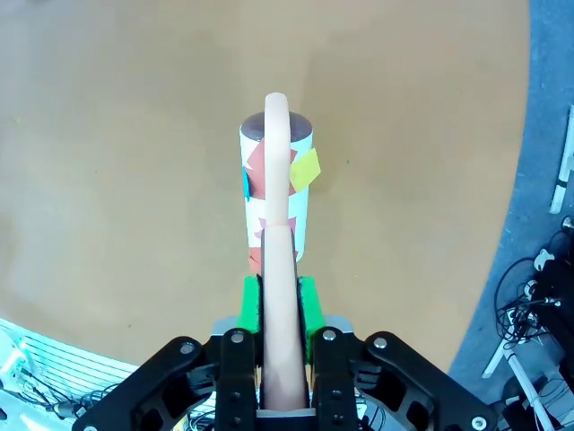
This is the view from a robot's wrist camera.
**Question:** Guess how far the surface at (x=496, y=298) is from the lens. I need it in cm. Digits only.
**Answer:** 122.9

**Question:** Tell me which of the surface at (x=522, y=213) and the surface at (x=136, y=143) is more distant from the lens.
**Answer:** surface at (x=522, y=213)

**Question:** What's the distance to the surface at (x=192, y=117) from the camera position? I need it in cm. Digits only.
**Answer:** 30.1

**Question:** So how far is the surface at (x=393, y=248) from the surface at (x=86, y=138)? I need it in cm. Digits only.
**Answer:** 36.5

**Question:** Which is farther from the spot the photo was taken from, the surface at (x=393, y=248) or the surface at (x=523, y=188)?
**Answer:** surface at (x=523, y=188)

